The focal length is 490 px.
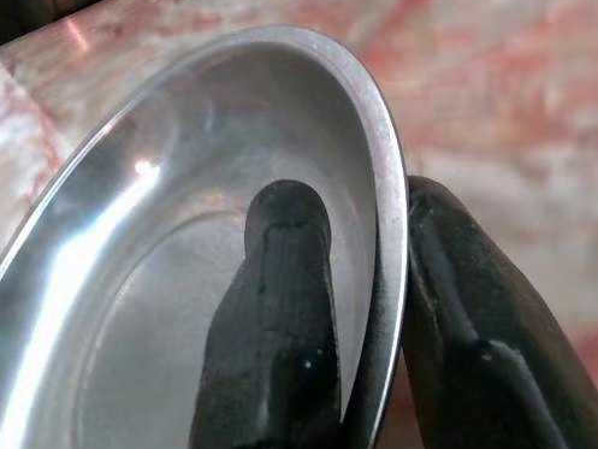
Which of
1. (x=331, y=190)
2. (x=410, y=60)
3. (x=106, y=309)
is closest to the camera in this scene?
(x=331, y=190)

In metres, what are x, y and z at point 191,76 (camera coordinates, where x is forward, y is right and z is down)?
(0.175, -0.038, -0.053)

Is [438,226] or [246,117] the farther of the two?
[246,117]

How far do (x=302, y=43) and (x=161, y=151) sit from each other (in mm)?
87

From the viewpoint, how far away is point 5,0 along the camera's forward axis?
0.90 m

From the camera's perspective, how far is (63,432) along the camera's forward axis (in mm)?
166

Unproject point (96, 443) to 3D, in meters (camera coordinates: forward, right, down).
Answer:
(0.154, -0.064, 0.070)

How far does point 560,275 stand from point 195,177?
131 millimetres

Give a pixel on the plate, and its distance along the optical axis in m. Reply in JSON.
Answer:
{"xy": [105, 308], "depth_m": 0.192}

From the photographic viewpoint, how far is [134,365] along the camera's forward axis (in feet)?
0.54

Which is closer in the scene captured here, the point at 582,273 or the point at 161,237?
the point at 582,273

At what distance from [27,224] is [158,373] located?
9.5cm

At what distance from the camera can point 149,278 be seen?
184 millimetres

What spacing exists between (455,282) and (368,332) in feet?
0.05

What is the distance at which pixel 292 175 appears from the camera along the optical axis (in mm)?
151

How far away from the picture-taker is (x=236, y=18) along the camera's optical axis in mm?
433

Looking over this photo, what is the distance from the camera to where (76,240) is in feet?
0.67

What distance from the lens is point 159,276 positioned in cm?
18.0
